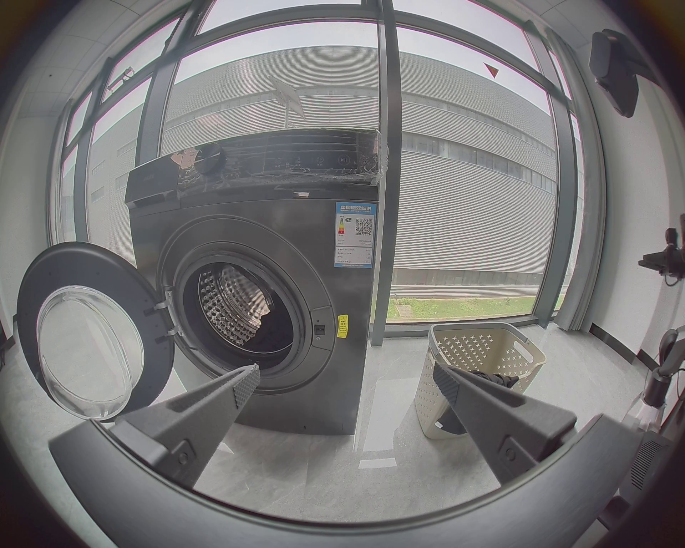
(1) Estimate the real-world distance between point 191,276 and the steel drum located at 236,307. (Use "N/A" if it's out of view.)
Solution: 28.2 cm
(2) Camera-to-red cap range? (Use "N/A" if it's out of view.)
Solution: N/A
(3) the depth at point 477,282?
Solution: 105.4 cm
